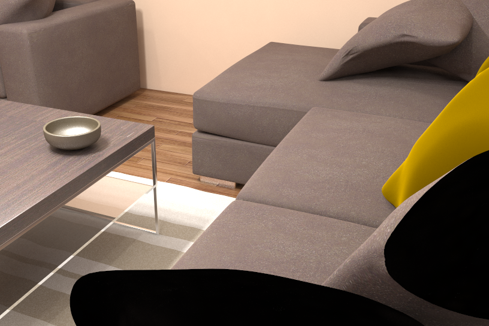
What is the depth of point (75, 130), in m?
2.042
